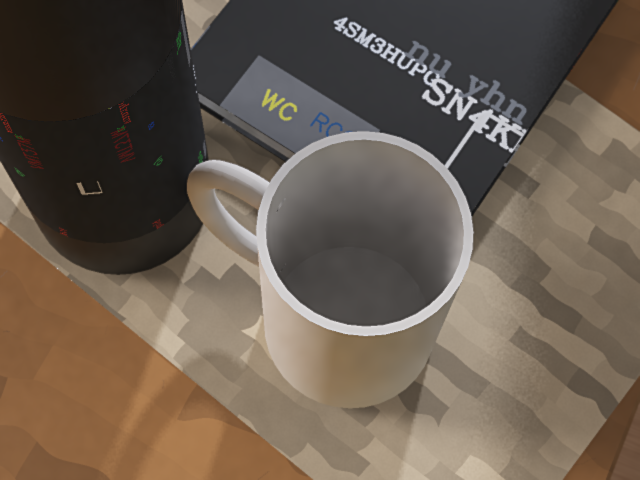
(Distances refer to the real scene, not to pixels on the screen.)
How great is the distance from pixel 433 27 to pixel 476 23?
1.9 cm

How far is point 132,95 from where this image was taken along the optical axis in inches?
14.44

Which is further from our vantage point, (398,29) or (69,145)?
(398,29)

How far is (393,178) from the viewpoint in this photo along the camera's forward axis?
43.0cm

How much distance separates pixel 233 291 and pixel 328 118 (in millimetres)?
83

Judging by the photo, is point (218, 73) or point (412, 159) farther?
point (218, 73)

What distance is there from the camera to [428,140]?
51.0cm

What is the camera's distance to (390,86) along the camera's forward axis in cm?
51.8

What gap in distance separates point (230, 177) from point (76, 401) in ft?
0.428

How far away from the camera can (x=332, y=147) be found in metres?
0.406

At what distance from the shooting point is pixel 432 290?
1.567 feet

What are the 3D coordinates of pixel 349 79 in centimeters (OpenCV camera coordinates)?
(1.3, -6.8, 51.8)

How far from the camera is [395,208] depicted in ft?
1.490

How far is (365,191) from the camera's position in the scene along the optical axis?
1.467 feet

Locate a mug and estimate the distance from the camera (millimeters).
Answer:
(348, 259), 505 millimeters

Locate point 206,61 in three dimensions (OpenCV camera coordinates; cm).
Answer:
(-4.8, -7.6, 52.0)

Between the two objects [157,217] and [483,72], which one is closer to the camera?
[157,217]

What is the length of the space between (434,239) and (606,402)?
10.8 cm
